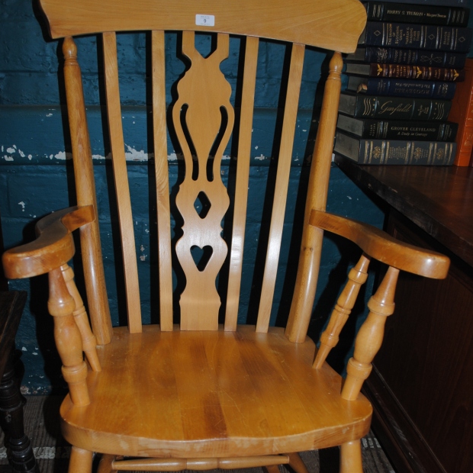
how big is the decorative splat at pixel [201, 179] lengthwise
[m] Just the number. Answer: 0.52
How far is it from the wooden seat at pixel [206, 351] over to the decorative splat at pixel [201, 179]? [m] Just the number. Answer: 0.31
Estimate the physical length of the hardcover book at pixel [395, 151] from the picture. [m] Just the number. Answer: 0.24
